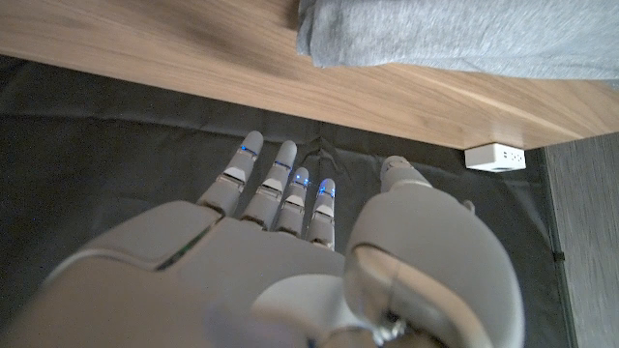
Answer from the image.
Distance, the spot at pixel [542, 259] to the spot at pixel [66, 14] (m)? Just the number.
1.039
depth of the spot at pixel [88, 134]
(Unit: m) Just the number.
0.258
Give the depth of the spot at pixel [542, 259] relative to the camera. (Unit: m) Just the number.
0.611
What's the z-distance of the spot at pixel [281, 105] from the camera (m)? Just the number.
0.341
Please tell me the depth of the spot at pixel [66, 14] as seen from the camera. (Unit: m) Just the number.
0.189
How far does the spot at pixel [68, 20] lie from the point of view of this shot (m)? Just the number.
0.196
